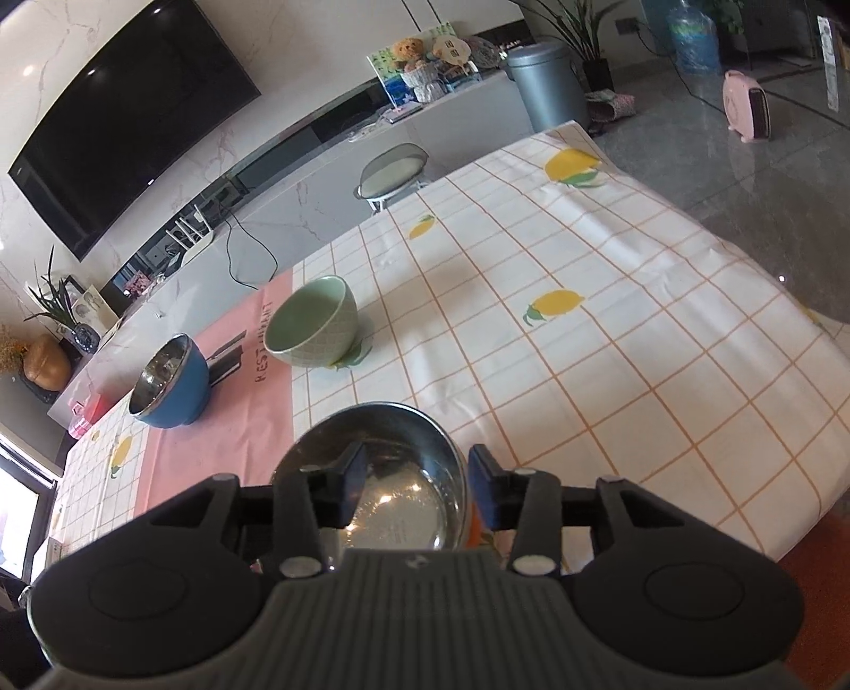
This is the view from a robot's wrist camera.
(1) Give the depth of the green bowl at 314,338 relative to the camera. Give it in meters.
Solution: 0.322 m.
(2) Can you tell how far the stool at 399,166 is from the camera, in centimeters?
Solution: The depth is 116.7 cm.
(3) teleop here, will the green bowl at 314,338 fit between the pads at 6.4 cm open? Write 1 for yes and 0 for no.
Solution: 0
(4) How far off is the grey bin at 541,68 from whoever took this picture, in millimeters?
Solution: Estimated at 1040 mm.
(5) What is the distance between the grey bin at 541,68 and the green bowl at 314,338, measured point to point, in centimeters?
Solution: Estimated: 130.3 cm.
